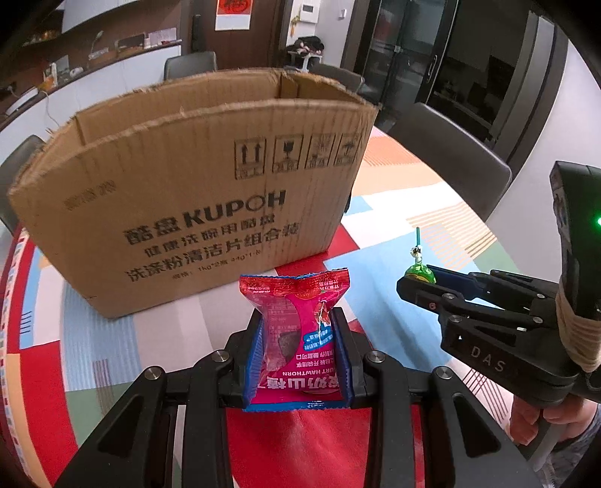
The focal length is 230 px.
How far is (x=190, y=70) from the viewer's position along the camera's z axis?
102.7 cm

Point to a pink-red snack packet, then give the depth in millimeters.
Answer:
(296,330), 98 millimeters

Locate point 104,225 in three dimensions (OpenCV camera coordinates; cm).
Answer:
(-10.4, -1.6, 9.1)

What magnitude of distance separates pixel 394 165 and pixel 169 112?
379mm

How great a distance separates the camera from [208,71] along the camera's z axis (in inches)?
43.38

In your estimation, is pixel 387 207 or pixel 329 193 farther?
pixel 387 207

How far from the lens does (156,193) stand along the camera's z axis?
0.097m

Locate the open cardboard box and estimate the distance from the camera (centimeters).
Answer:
[195, 210], 11.9 centimeters

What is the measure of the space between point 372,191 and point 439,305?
0.780 feet

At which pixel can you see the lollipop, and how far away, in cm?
(419, 271), 15.8 cm

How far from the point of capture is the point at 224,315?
7.17 inches

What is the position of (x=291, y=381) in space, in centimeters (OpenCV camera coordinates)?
(-0.3, 5.3, 8.8)

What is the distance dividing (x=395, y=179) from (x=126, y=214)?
15.05 inches

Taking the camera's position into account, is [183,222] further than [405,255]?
No

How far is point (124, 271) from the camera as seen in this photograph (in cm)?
12.2

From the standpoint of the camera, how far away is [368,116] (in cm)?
11.8

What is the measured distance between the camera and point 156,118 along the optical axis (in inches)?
6.52

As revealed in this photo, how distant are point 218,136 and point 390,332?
0.201 meters

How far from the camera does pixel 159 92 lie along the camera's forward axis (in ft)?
0.482
